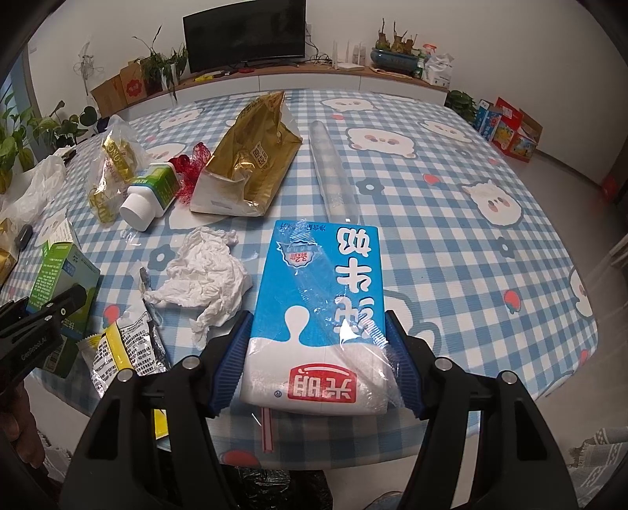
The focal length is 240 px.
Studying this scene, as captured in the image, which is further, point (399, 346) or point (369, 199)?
point (369, 199)

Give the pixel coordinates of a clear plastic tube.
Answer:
(331,172)

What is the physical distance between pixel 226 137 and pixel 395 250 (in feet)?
0.565

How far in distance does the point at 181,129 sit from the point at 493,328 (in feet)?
1.694

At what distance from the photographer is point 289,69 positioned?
1054 millimetres

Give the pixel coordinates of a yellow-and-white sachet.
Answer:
(114, 352)

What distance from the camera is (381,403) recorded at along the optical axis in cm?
8.7

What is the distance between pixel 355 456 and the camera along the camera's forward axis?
0.349 ft

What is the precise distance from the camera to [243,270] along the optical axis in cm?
15.7

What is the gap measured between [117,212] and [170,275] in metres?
0.162

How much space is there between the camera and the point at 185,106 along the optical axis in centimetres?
42.3

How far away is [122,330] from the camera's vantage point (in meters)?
0.123

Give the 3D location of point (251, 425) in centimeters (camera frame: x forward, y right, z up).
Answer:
(11.6, -4.2, -10.3)

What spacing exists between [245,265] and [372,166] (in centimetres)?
18.5

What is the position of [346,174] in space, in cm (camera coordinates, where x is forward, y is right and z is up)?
(25.4, 2.8, 8.9)

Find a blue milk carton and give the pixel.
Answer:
(319, 313)

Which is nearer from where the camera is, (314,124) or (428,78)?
(314,124)

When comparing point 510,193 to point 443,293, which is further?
point 510,193

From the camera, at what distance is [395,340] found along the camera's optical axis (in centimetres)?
9.6

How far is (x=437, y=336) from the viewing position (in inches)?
6.02

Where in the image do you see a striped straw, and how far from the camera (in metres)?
(267,427), 0.085 metres
